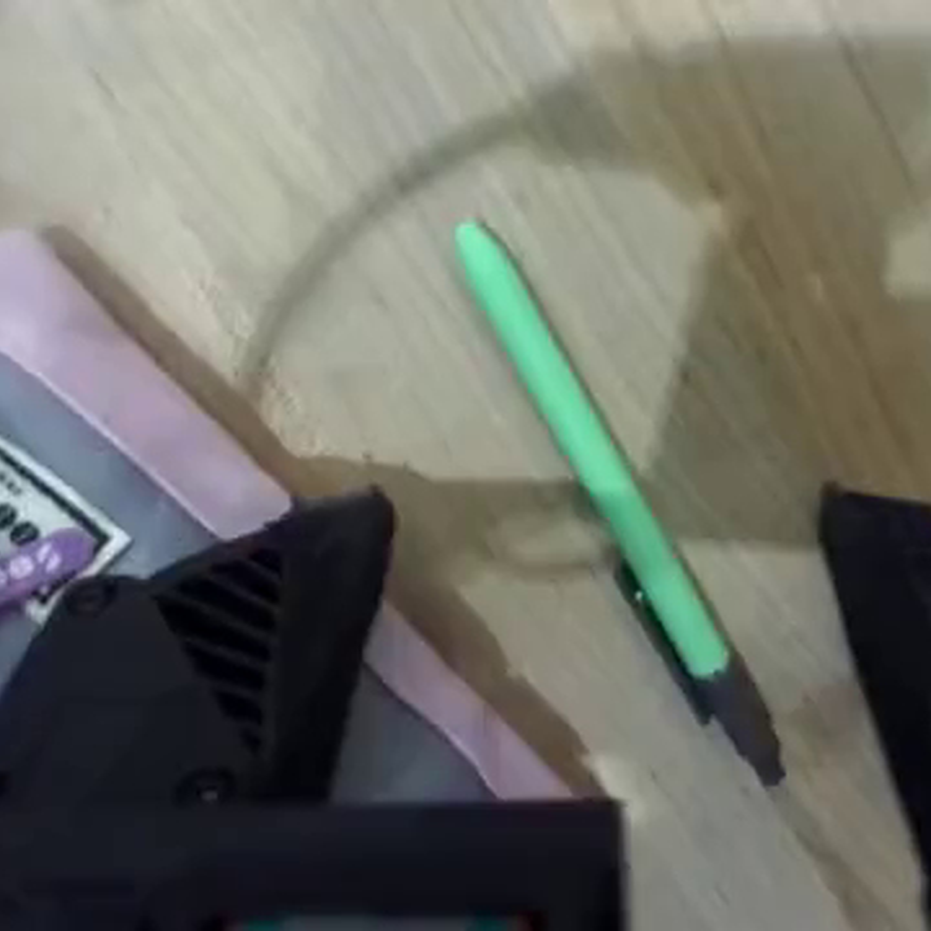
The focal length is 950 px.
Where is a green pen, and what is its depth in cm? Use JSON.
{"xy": [720, 686], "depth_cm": 21.7}
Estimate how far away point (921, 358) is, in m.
0.198
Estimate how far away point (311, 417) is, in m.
0.217
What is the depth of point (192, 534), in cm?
18.0
